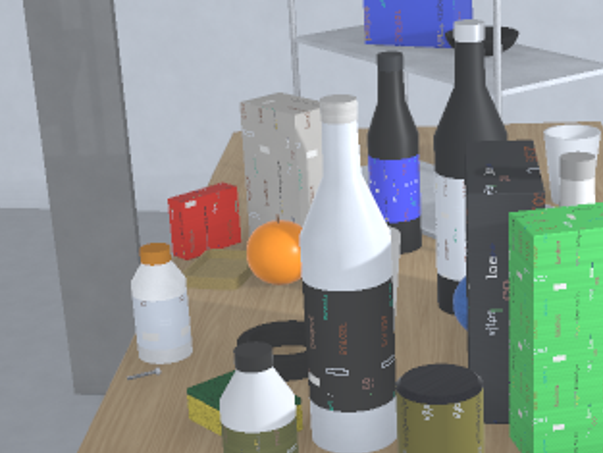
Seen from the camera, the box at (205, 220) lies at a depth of 171.5cm.
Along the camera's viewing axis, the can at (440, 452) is 105.1cm out.
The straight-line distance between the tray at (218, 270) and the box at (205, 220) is 8.1cm.
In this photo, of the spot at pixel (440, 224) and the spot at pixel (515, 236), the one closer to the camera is the spot at pixel (515, 236).
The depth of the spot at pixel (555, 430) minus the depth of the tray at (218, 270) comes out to -49.7cm.
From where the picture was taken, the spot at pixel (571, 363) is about 114.8cm away.
